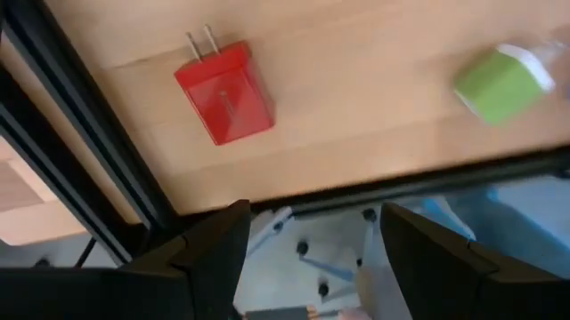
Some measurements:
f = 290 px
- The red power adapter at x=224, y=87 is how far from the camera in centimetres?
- 18cm
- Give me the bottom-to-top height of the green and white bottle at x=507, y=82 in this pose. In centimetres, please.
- 3cm
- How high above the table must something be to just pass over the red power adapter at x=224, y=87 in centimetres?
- 2cm
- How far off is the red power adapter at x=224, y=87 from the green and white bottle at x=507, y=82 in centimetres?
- 17cm
